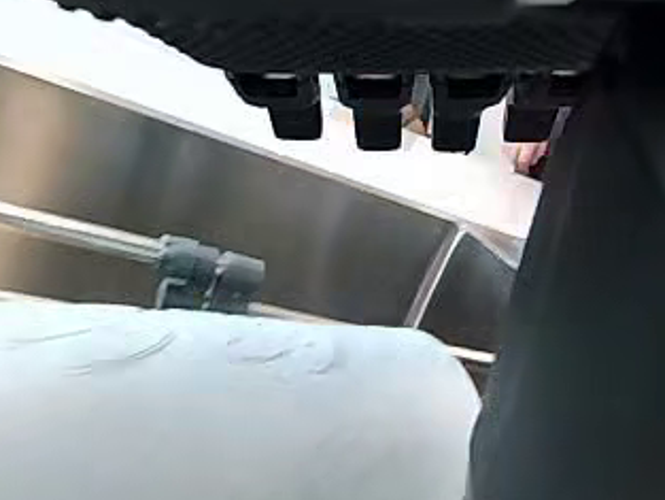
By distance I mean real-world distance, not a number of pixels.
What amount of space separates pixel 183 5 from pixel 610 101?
3.8cm

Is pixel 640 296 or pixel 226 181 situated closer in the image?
pixel 640 296

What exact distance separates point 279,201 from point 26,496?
31.9 cm

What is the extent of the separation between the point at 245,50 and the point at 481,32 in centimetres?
2.6

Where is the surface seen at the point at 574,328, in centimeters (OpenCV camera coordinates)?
(2.2, 0.7, 5.6)

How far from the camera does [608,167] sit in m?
0.052

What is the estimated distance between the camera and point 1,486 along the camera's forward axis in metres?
0.104

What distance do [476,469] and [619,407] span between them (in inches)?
1.11

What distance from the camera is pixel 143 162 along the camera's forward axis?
379 millimetres

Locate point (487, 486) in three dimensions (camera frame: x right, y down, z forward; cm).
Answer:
(1.8, 2.7, 7.2)

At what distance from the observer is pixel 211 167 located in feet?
1.293

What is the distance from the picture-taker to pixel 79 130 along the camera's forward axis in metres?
0.364

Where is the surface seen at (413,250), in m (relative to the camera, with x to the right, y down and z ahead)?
(0.059, -0.001, 0.452)

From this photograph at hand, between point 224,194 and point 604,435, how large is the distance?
0.361 m

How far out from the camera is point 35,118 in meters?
0.355

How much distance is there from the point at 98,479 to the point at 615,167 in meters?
0.095

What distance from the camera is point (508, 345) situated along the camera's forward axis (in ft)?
0.230

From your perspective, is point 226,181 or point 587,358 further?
point 226,181

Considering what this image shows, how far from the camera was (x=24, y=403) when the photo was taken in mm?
112

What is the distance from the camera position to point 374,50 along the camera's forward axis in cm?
6.5
